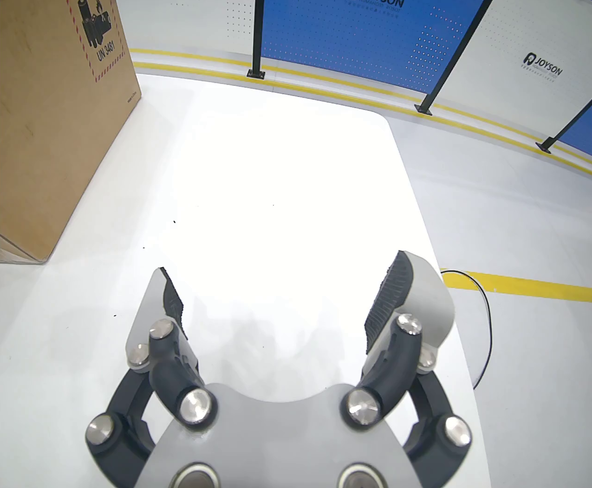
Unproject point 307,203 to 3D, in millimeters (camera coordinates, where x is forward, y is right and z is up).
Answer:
(264, 10, 43)

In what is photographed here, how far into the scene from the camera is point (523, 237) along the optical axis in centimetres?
132.8

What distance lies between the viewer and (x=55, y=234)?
188 millimetres

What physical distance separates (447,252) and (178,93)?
1.257m

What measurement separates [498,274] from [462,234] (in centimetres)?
25.6

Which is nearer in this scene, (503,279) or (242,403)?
(242,403)

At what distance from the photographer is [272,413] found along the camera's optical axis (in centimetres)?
5.4

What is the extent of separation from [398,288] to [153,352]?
0.300 ft

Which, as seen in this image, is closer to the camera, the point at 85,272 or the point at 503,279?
the point at 85,272

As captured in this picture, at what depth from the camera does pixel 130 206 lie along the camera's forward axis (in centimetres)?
22.4

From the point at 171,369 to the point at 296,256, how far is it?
166mm

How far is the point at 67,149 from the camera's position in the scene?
0.614ft

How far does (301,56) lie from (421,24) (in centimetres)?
90.3

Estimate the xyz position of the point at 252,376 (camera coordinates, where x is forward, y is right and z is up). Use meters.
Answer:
(0.168, -0.035, -0.103)

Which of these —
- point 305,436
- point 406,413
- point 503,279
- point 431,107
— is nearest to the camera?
point 305,436

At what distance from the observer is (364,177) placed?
12.21 inches

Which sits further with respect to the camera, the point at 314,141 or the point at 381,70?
the point at 381,70

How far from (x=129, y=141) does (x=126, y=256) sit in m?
0.171

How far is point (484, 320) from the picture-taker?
968mm

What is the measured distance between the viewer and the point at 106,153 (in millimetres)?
254

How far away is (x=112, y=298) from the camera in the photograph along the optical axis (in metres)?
0.178

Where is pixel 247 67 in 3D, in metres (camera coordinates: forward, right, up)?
(1.788, -0.412, 1.453)

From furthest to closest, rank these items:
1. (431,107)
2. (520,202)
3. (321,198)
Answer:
(431,107), (520,202), (321,198)
